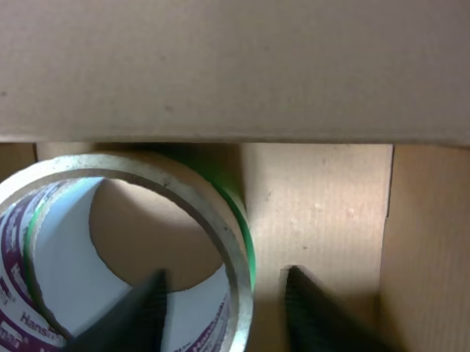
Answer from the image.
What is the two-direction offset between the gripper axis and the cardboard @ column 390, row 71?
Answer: Right by 3.9 centimeters, up by 6.2 centimeters.
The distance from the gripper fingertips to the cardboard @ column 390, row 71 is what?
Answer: 7.4 centimeters.
